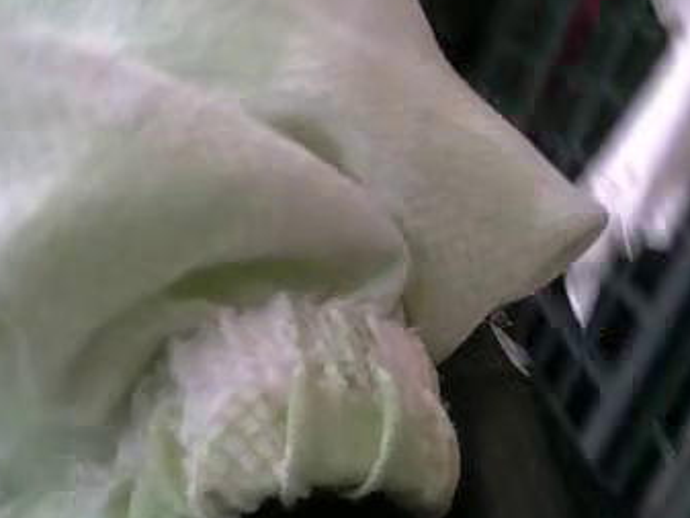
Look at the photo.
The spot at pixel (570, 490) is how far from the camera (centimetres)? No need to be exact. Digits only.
6
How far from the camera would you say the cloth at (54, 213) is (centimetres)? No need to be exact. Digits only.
6
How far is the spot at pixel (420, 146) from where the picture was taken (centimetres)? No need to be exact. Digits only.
7
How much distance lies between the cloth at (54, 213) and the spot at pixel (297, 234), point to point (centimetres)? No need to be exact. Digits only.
2
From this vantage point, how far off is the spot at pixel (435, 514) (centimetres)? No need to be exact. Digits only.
6
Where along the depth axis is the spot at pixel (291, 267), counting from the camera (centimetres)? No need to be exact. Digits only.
7
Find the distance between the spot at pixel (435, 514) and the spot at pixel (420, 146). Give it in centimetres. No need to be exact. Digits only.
3
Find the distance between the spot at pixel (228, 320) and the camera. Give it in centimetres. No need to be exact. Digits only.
6
